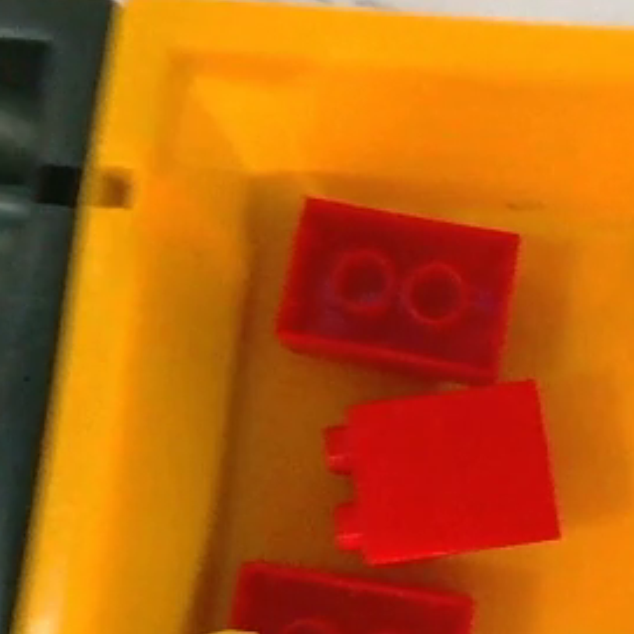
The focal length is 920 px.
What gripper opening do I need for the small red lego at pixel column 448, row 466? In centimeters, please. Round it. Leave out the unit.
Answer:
4
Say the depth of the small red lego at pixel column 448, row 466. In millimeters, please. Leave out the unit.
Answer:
180
